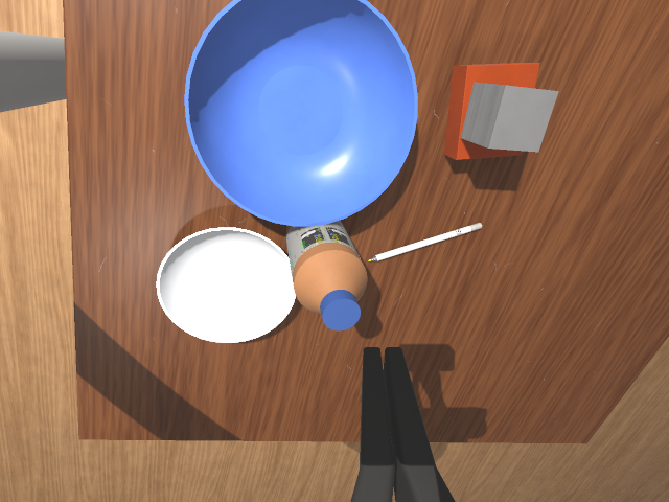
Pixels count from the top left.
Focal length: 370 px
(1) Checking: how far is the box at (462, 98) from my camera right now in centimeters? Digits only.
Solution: 35.6
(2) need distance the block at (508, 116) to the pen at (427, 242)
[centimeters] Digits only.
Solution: 16.9
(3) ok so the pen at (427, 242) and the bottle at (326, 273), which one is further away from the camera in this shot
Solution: pen
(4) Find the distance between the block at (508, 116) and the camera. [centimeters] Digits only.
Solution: 31.6
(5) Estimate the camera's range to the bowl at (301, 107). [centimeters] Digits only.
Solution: 35.5
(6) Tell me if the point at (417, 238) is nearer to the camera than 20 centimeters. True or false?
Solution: False.
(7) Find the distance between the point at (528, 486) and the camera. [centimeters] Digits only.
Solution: 230.8
